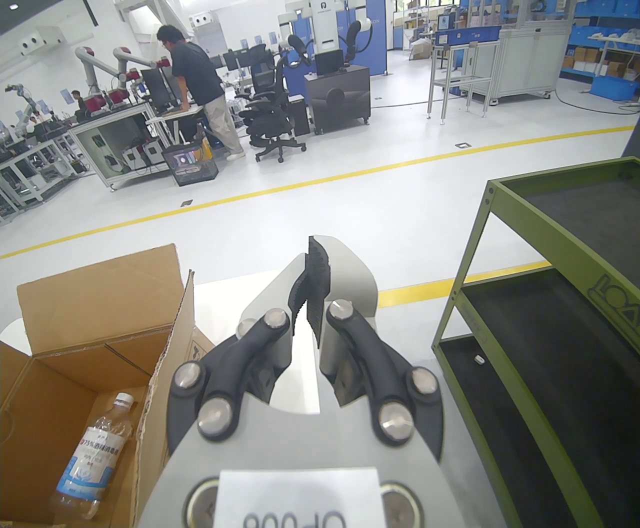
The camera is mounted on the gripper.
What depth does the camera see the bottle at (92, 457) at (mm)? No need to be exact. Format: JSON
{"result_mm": 332}

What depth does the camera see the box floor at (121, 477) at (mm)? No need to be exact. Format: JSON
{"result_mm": 354}

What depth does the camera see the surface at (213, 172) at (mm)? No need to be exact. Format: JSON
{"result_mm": 2814}

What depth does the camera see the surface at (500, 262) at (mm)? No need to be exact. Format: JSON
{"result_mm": 1231}

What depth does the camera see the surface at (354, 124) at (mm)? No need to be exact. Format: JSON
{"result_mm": 3177}

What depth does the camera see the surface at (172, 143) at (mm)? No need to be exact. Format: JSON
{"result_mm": 2901}

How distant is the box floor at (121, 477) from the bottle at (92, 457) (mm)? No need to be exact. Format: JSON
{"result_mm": 62}

